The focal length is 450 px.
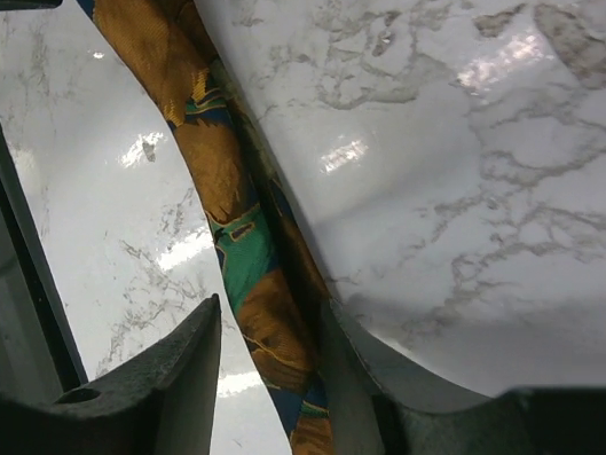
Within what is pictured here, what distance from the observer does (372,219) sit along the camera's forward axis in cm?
14.7

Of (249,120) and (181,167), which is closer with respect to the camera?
(249,120)

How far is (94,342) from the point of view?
267mm

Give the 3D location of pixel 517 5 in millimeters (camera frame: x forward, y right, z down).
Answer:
(116, 53, -55)

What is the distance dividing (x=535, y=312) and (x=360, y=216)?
5.8 cm

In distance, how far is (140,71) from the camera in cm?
17.1

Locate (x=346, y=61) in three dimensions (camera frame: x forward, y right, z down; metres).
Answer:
(0.144, 0.014, -0.052)

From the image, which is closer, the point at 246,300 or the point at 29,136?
the point at 246,300

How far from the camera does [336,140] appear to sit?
0.15 meters

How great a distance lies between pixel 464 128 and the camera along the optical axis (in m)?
0.13

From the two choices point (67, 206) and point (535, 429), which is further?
point (67, 206)

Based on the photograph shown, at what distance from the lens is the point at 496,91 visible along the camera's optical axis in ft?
0.40

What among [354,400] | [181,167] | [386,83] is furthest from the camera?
[181,167]

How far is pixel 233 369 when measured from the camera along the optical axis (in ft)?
0.64

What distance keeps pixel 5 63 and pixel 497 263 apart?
31.2cm

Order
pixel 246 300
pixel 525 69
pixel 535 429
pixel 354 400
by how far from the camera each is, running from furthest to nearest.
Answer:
pixel 246 300
pixel 525 69
pixel 354 400
pixel 535 429

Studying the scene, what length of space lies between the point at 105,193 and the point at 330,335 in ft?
0.55

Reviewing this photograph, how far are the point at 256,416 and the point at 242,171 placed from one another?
10.8 cm

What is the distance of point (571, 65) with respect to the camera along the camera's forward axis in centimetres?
11.2

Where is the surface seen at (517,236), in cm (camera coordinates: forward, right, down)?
(12.3, 5.7, 0.3)

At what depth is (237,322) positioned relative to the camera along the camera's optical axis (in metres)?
0.16

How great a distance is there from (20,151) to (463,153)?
28.3 cm

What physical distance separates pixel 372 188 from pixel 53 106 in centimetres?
20.7
